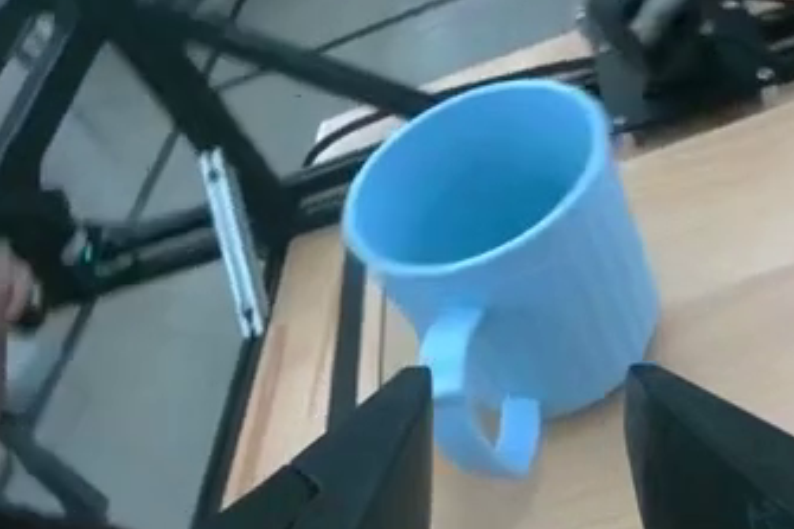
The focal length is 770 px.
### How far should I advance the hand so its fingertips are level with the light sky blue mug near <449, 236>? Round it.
0.17 m

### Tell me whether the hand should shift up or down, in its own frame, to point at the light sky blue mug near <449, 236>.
down

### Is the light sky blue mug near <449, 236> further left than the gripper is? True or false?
true

